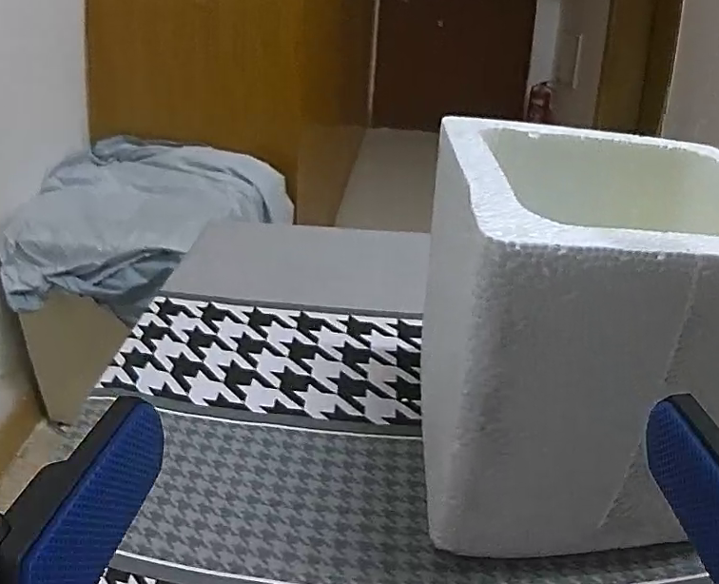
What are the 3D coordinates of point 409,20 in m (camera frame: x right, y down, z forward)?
(0.311, -1.766, 3.526)

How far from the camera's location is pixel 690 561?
0.776 ft

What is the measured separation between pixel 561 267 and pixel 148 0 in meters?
1.434

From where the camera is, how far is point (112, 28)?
1.305 metres

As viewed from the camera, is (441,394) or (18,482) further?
(18,482)

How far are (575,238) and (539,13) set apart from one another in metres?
3.869

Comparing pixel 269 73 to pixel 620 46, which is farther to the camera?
pixel 620 46

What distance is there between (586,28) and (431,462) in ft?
10.574

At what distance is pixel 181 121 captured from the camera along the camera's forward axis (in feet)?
4.654

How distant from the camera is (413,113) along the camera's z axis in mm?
3832

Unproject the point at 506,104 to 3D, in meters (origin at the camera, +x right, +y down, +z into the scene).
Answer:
(0.992, -1.265, 3.737)

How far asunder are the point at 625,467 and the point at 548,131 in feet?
0.616

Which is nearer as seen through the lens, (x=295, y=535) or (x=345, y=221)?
(x=295, y=535)

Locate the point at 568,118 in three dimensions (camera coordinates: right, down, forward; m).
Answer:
(1.239, -1.018, 3.214)

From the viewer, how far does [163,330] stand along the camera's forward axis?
1.325 ft

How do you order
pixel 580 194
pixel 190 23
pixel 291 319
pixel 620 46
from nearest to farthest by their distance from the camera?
pixel 580 194 < pixel 291 319 < pixel 190 23 < pixel 620 46

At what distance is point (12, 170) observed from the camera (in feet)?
3.698

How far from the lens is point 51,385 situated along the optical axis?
121.4 centimetres

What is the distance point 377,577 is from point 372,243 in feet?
1.153

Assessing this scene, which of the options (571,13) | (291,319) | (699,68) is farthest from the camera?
(571,13)

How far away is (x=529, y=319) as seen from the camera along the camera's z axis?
0.181 m

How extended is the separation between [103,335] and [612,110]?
2.554 m

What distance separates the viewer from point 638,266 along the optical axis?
0.556ft
